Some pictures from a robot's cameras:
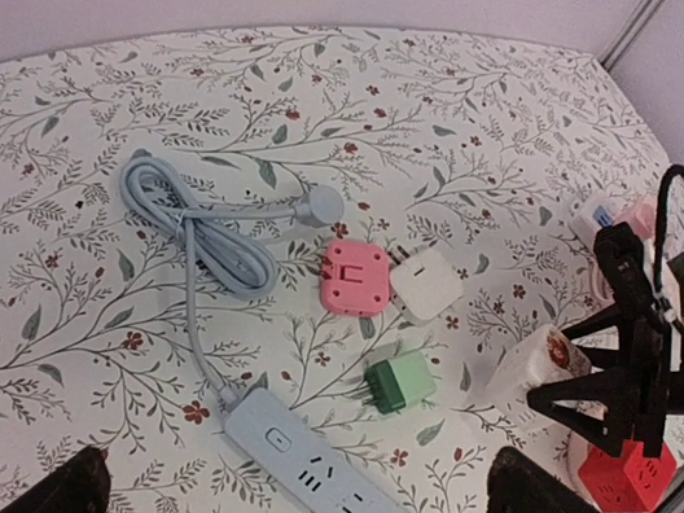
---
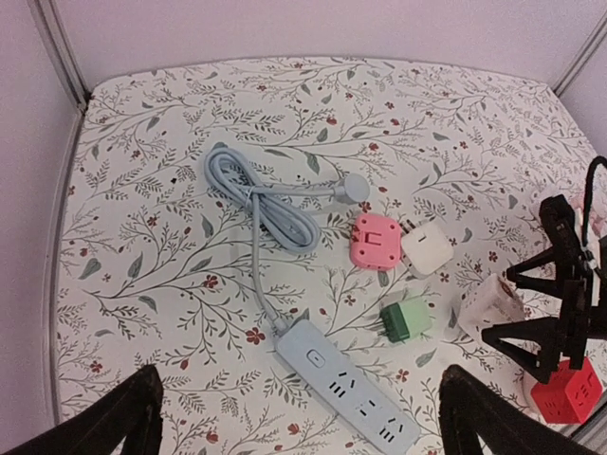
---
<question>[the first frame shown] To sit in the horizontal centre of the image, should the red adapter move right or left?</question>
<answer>left</answer>
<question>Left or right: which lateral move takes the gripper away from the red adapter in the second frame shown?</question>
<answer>left</answer>
